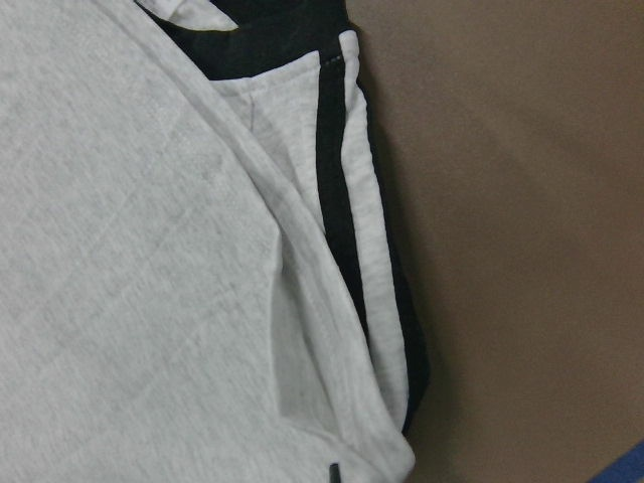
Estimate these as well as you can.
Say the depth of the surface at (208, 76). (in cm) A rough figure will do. Looks like 20 centimetres.
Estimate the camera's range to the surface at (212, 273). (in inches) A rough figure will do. I'd say 8 inches.
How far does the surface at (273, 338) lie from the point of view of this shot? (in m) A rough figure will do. Looks like 0.20 metres.
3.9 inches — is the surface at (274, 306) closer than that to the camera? No
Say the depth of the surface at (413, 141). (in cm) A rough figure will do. Depth: 18 centimetres.
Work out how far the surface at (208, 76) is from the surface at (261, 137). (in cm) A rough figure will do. They're about 4 centimetres apart.
